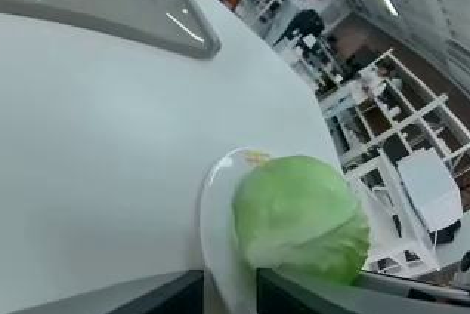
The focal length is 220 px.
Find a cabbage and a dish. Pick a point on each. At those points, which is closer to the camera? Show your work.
Cabbage: pixel (297, 216), depth ~ 9.9 cm
Dish: pixel (216, 219), depth ~ 13.0 cm
Compare the depths: 9.9 < 13.0
Answer: cabbage
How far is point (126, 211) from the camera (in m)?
0.10
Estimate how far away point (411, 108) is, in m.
3.18
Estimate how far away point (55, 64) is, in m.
0.11
